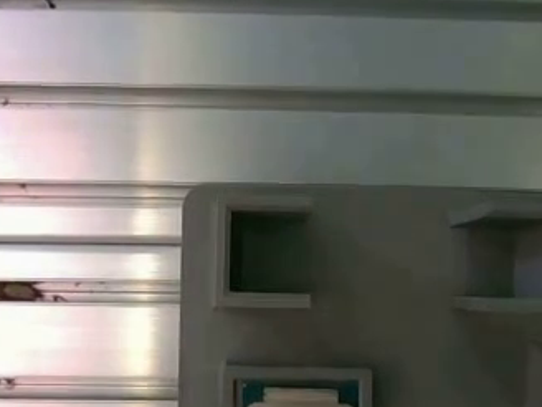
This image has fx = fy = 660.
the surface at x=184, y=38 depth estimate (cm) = 27.5
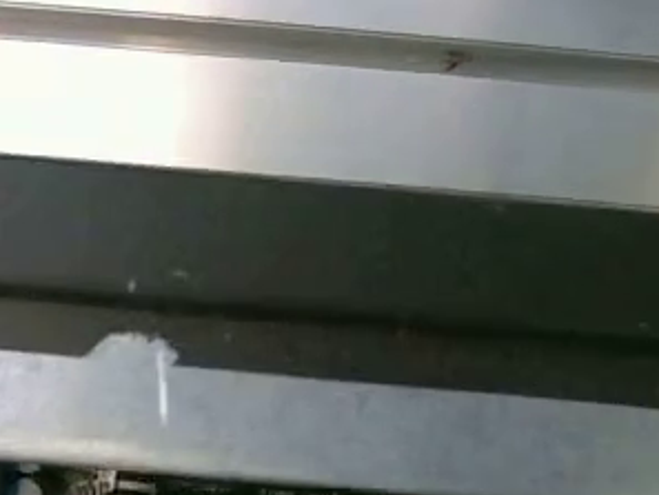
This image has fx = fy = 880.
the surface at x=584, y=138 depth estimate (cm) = 23.7
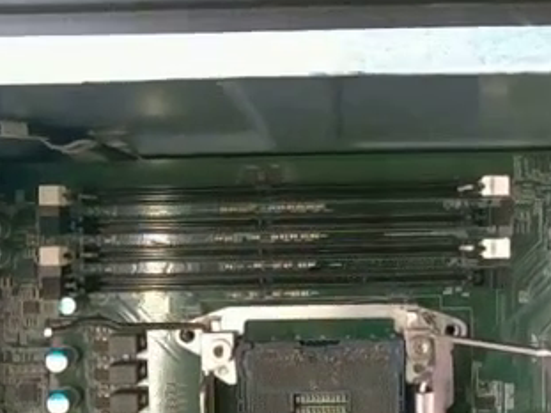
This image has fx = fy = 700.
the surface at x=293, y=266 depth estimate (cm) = 24.9
